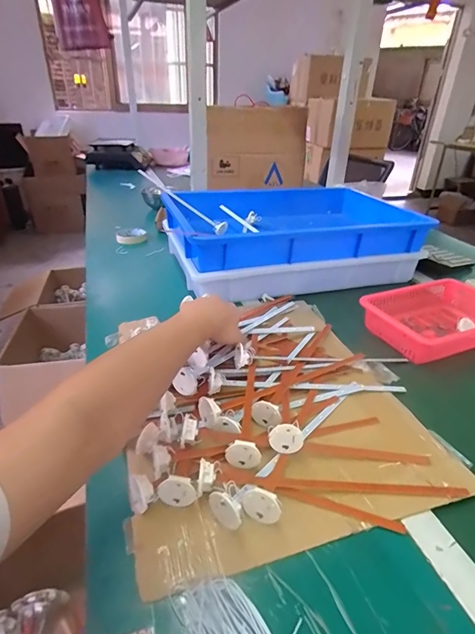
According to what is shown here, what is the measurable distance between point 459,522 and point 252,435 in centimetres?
23.5

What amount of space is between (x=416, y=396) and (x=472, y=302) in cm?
34.0

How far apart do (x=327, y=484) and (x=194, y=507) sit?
0.146m

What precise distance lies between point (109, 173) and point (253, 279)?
1.885m

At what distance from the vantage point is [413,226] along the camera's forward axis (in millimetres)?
814

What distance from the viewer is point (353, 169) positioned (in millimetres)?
1952

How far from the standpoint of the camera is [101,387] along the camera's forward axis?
320 millimetres

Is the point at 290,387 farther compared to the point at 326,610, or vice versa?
the point at 290,387

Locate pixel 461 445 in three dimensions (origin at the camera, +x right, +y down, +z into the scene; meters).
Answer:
(0.288, 0.164, 0.481)

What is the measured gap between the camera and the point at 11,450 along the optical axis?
0.843ft

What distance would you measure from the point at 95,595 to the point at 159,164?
8.100 feet

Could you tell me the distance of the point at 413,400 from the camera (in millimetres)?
551

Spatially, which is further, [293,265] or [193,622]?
[293,265]

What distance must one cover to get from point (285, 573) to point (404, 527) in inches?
5.11

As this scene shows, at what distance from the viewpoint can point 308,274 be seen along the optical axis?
786 mm

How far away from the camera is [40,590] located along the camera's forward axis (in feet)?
3.004

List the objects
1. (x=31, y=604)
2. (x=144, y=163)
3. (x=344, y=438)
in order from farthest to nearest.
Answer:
(x=144, y=163) → (x=31, y=604) → (x=344, y=438)

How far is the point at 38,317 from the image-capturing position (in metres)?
1.732

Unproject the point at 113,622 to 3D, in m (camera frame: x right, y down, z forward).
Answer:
(-0.102, 0.251, 0.308)

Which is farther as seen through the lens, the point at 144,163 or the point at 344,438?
the point at 144,163

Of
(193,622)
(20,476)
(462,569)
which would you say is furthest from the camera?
(462,569)

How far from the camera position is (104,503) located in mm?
397

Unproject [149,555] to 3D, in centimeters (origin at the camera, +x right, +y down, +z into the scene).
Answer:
(-8.3, 22.5, 35.4)
